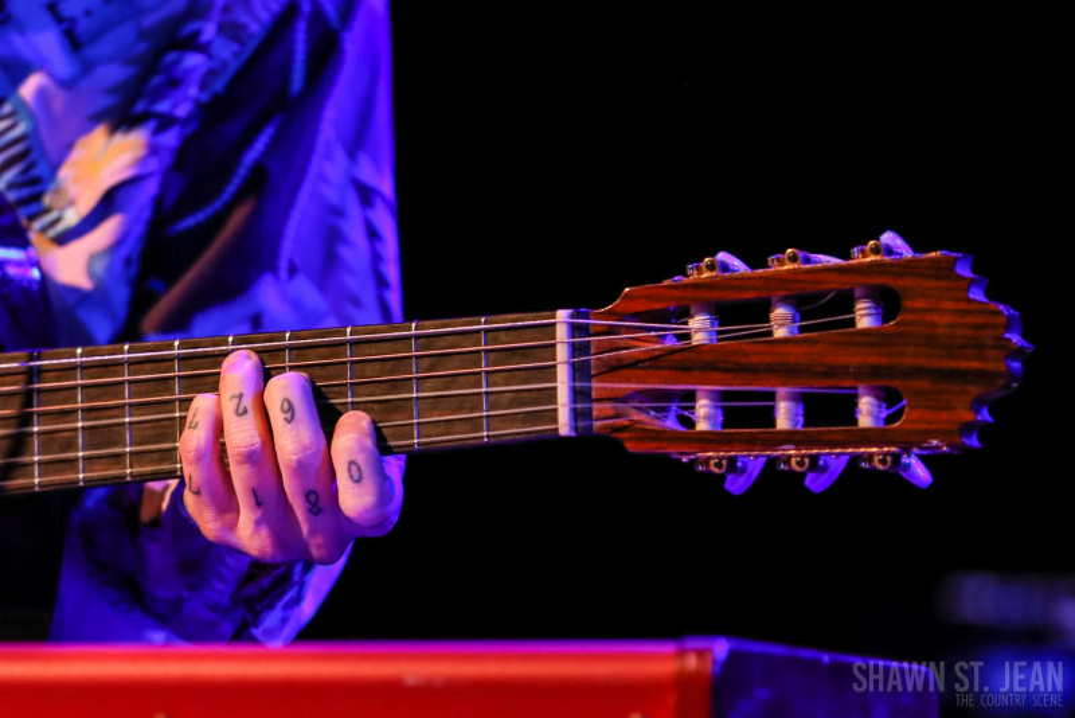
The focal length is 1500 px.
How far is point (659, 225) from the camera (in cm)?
86.5
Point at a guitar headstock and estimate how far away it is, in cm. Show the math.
Pixel: (806, 362)
Edge pixels: (589, 378), (1028, 350)
Span in the image = √((1028 − 589)² + (378 − 350)²) = 440 px
Physical span ≈ 17.4 cm
Distance = focal length × physical span / span in the image = 1500 × 17.4 / 440 = 59.3 cm
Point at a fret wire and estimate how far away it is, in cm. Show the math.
Pixel: (79, 425)
Edge pixels: (79, 347), (82, 484)
Span in the image = √((82 − 79)² + (484 − 347)²) = 137 px
Physical span ≈ 6.4 cm
Distance = focal length × physical span / span in the image = 1500 × 6.4 / 137 = 70.1 cm
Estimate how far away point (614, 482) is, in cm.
89.7
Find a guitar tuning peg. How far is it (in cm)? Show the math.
Pixel: (731, 469)
Edge pixels: (694, 464), (761, 472)
Span in the image = √((761 − 694)² + (472 − 464)²) = 67 px
Physical span ≈ 2.7 cm
Distance = focal length × physical span / span in the image = 1500 × 2.7 / 67 = 60.4 cm
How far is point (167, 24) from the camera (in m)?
0.853
